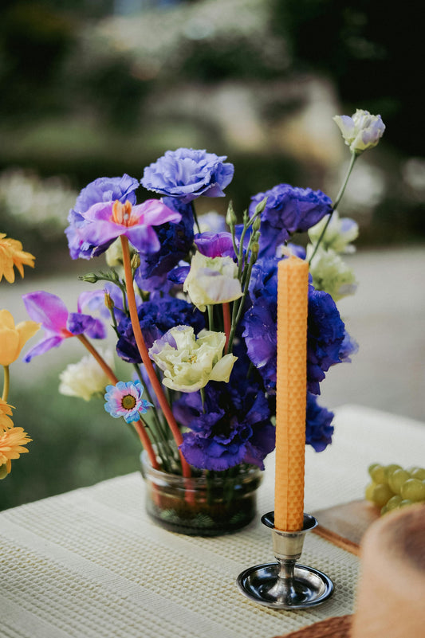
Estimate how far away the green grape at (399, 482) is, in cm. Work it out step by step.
Opposite edges: (405, 470), (391, 490)
True span ~ 2.4 cm
Span in pixels = sqrt((405 - 391)**2 + (490 - 470)**2) = 24 px
Focal length ~ 720 px
Distance = focal length * true span / span in pixels = 720 * 2.4 / 24 = 72.0 cm
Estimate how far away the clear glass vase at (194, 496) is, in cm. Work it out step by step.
Opposite edges: (140, 464), (262, 480)
True span ~ 11.2 cm
Span in pixels = sqrt((262 - 140)**2 + (480 - 464)**2) = 123 px
Distance = focal length * true span / span in pixels = 720 * 11.2 / 123 = 65.6 cm
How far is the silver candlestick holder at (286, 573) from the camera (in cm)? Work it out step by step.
Opposite edges: (273, 511), (273, 608)
True span ~ 7.4 cm
Span in pixels = 608 - 511 = 97 px
Distance = focal length * true span / span in pixels = 720 * 7.4 / 97 = 54.9 cm
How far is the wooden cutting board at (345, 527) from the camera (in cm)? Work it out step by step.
Opposite edges: (313, 512), (362, 538)
True span ~ 5.2 cm
Span in pixels = sqrt((362 - 313)**2 + (538 - 512)**2) = 55 px
Distance = focal length * true span / span in pixels = 720 * 5.2 / 55 = 68.1 cm
